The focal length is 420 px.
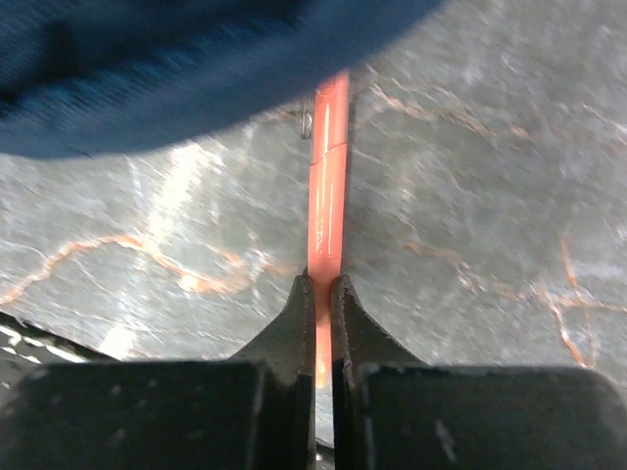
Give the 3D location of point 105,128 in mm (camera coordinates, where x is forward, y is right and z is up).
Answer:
(81, -39, 20)

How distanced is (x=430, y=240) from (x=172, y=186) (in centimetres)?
9.1

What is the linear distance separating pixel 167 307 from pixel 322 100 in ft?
0.309

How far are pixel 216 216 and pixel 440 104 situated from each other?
0.277ft

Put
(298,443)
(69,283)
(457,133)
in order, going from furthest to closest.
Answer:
(69,283)
(457,133)
(298,443)

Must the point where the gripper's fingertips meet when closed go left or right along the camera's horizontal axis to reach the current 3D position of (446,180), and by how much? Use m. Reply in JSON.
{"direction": "right", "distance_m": 0.041}

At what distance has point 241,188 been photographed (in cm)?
14.6

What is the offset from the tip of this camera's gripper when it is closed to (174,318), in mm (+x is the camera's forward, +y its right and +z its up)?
(12, -57, -14)

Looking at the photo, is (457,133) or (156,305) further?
(156,305)

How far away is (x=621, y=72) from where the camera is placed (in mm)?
131

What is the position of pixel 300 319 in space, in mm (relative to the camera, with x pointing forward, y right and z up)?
(101, -3, -20)

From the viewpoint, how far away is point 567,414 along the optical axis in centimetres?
3.1

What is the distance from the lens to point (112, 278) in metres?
0.157

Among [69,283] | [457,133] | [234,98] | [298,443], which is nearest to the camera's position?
[298,443]

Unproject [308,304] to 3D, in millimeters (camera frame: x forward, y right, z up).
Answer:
(114, -1, -19)

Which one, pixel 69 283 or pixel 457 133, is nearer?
pixel 457 133

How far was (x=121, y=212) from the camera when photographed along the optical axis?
150 millimetres

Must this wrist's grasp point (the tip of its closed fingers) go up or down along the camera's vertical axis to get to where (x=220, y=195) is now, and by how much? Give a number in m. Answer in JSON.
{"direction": "up", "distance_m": 0.031}

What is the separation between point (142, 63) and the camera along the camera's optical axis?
0.076 metres

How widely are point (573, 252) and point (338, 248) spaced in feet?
0.279

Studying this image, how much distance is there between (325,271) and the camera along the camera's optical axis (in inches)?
5.64

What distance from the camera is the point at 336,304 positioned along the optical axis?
0.378ft

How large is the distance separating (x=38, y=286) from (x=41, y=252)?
0.014m

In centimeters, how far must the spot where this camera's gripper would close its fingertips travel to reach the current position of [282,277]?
1.7

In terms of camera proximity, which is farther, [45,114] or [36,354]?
[36,354]

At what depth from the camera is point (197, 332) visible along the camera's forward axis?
162mm

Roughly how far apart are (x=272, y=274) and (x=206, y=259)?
24 millimetres
